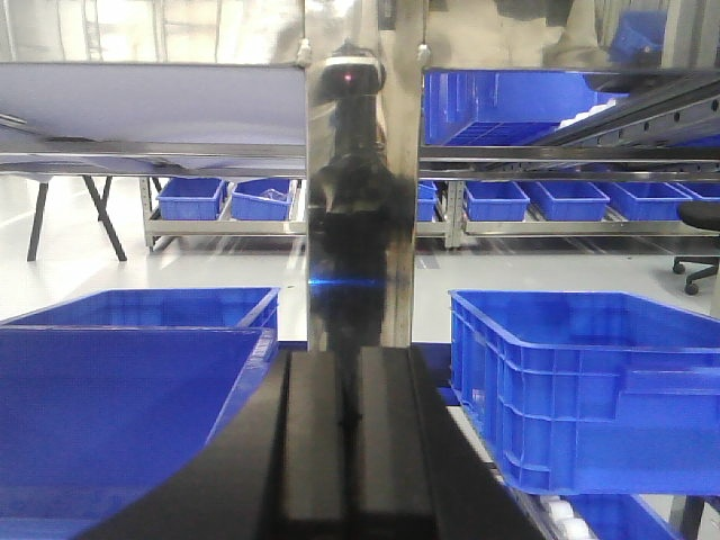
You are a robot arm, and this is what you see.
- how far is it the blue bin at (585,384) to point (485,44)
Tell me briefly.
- It comes to 45.1 centimetres.
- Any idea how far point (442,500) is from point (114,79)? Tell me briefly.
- Estimated: 29.7 centimetres.
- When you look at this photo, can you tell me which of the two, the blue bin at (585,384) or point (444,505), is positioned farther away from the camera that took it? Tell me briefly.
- I think the blue bin at (585,384).
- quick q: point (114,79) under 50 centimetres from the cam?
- Yes
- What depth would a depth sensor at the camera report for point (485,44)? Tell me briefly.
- 19.7 centimetres, roughly.
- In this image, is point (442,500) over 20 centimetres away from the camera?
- No
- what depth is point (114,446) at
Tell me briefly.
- The camera is 56.0 centimetres from point (114,446).
